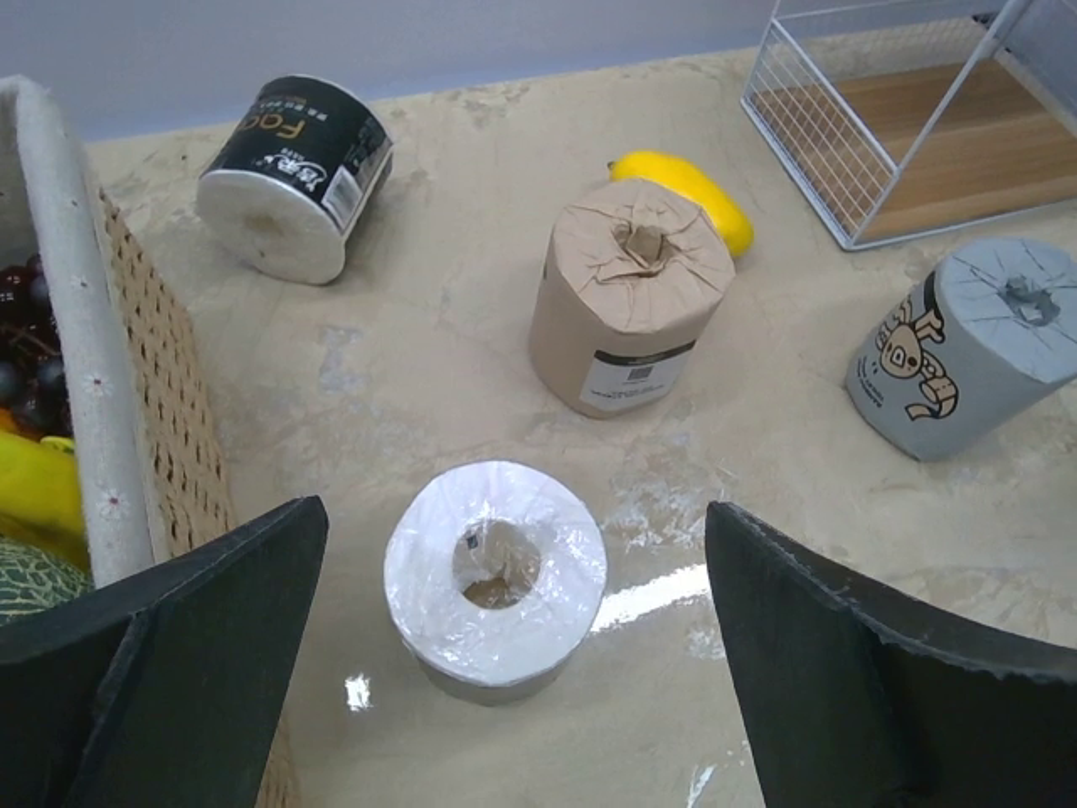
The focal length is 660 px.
Input: Suppose a sound pulse were emitted from the camera. Which would it hit sooner, the tan roll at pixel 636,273 or the green fruit at pixel 39,581?
Output: the green fruit
Input: Treating the image as a 2D array with row 0 at the bottom, is the tan roll in a lower-numbered row than the green fruit at pixel 39,581?
Output: no
Input: To drag a cursor across this photo from the tan roll to the green fruit at pixel 39,581, which way would you move the mouse, left or right?
Output: left
Input: Which direction should the tan roll be pushed, away from the camera or toward the camera, so it ends up the same distance from the lens as the green fruit at pixel 39,581?
Output: toward the camera
Input: In which direction, leftward or rightward from the camera, would a sideways sweep of the tan roll bring it into contact with the green fruit at pixel 39,581?
Output: leftward
Input: If the robot collected items in top-down order as shown in the photo, which of the tan roll or the green fruit at pixel 39,581 would be collected later?
Output: the green fruit
